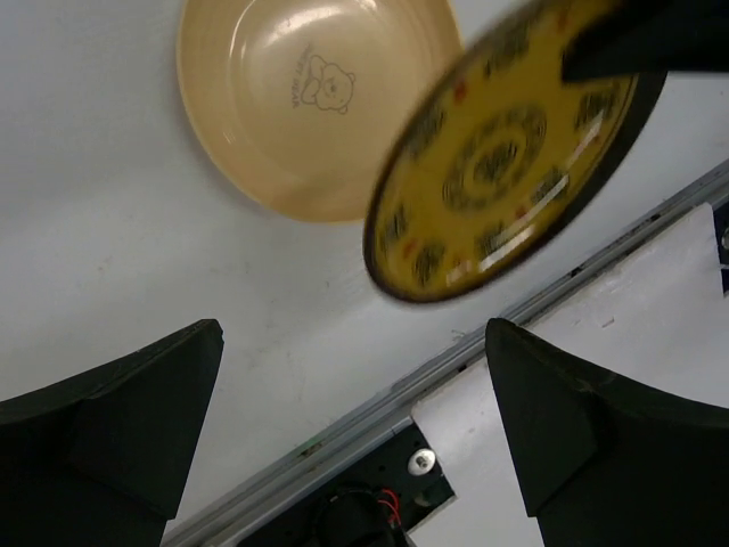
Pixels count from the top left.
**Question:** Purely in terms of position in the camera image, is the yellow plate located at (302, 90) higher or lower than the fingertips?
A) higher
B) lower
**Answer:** A) higher

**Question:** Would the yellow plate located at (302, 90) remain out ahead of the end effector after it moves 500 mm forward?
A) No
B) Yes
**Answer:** A) No

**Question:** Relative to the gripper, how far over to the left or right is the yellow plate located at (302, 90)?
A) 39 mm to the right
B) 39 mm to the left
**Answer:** B) 39 mm to the left

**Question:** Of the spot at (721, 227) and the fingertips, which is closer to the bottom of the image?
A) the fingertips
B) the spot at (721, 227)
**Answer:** A) the fingertips

